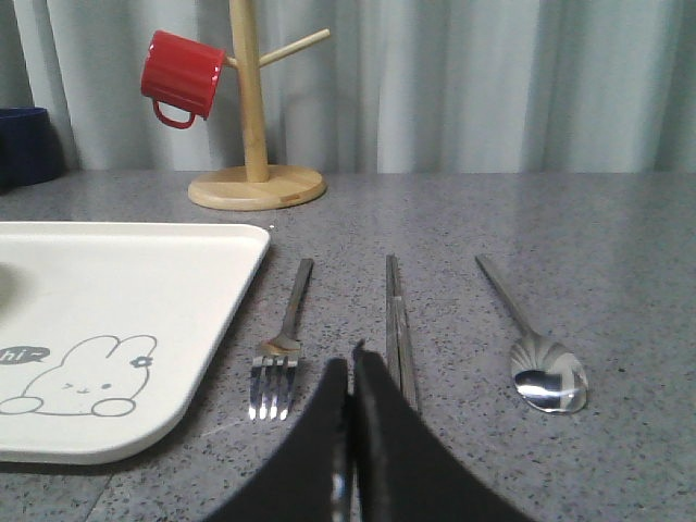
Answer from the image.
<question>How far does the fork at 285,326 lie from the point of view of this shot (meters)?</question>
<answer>Roughly 0.323 meters</answer>
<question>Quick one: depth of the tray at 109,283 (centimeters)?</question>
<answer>Roughly 38.3 centimeters</answer>
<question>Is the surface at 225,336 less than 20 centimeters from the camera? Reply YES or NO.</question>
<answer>NO</answer>
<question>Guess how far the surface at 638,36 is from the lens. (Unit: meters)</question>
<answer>Roughly 0.586 meters</answer>
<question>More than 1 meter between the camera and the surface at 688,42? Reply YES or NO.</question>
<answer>NO</answer>
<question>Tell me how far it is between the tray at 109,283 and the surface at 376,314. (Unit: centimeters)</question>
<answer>Roughly 19.3 centimeters</answer>
